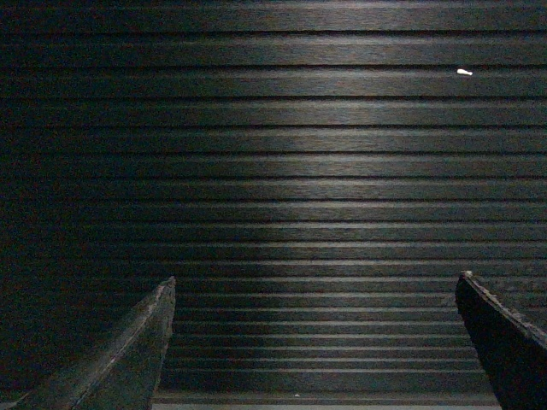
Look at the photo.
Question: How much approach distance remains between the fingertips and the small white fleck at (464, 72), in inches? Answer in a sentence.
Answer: Moving straight along its axis, the tool tip reaches the level of the small white fleck at (464, 72) after 7.9 inches.

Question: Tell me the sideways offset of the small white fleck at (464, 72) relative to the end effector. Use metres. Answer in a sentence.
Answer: Lining my fingers up with the small white fleck at (464, 72) takes a sideways move of 0.126 metres to the right.

